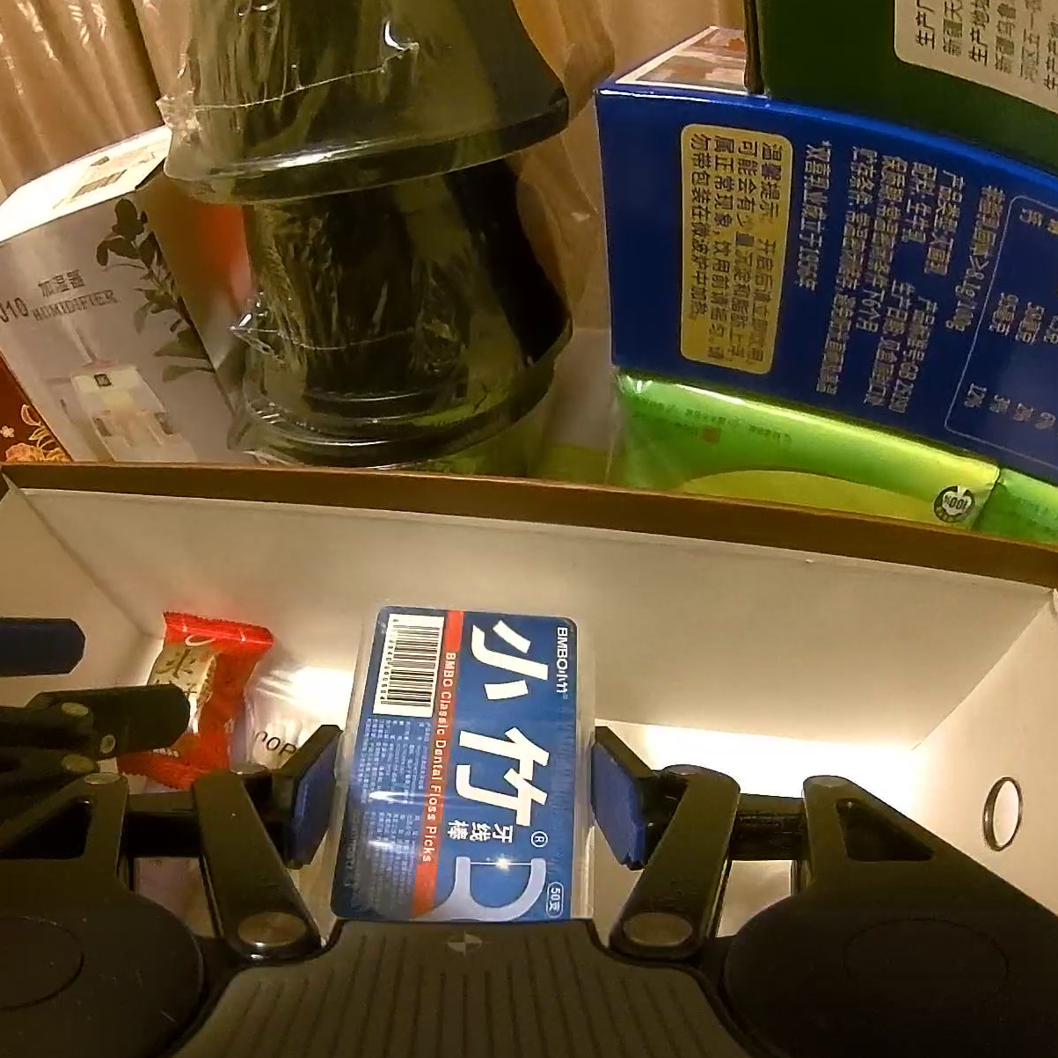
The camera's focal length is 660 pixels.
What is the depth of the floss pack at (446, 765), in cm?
12.9
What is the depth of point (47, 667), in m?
0.178
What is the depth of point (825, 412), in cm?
17.0
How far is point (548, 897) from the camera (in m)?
0.107
